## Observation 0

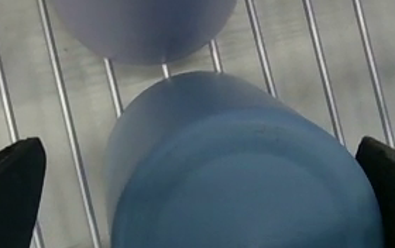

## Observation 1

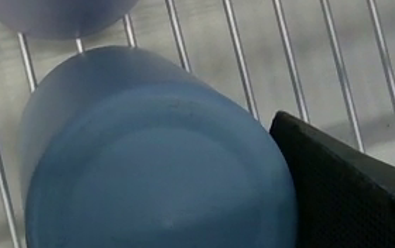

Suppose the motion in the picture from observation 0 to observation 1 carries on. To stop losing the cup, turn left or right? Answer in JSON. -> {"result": "left"}
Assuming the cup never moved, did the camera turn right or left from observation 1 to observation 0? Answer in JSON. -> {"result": "left"}
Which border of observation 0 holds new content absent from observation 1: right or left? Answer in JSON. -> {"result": "left"}
